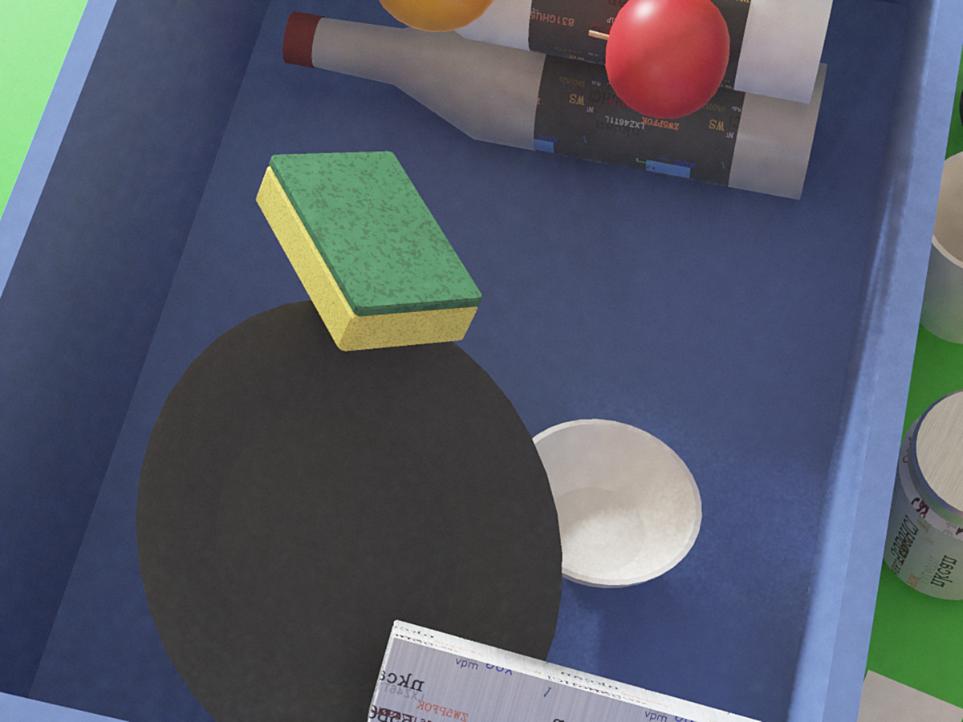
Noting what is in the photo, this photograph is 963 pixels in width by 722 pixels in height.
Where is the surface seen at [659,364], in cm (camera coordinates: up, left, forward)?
(-0.2, -9.7, 107.5)

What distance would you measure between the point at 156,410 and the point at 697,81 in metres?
0.343

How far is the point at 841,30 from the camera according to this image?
1.172 meters

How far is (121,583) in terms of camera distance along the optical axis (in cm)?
102.5

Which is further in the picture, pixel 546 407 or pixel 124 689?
pixel 546 407

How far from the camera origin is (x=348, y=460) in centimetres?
91.9

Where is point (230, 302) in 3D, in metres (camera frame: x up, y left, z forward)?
(0.033, 0.139, 1.099)

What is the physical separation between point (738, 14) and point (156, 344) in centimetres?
36.1

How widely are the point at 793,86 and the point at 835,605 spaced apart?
0.317 m

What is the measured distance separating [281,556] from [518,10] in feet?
1.050

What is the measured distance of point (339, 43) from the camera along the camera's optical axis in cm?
111.4

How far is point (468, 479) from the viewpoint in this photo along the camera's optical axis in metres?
0.949

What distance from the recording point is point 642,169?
1103 millimetres

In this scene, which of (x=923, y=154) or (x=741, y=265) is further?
(x=741, y=265)

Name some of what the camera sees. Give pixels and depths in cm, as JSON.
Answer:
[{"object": "bottle", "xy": [568, 105], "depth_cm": 107.6}, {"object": "sponge", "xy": [367, 249], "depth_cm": 89.7}]

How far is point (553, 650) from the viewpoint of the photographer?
39.52 inches

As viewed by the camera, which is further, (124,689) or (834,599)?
(124,689)

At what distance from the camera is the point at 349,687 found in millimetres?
890
